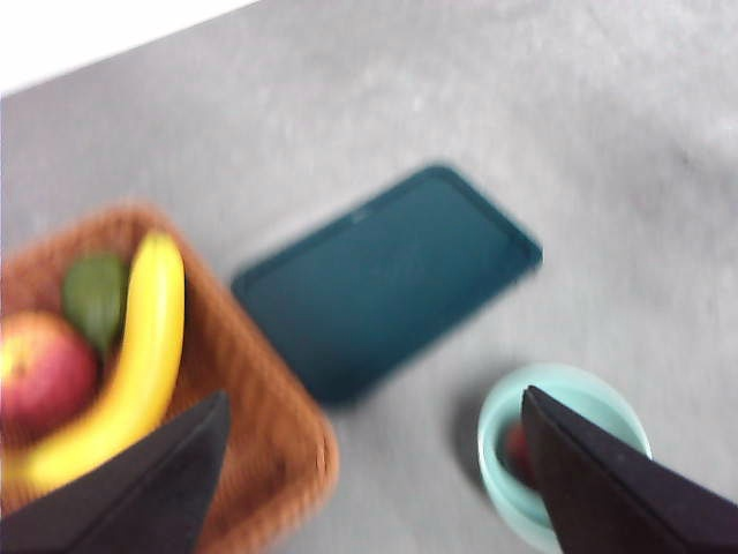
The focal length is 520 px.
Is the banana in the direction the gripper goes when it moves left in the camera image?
yes
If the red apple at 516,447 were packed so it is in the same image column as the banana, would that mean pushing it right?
no
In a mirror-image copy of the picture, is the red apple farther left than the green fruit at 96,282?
yes
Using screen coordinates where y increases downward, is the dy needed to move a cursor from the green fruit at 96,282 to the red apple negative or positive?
positive
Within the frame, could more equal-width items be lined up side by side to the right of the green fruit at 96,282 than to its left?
yes
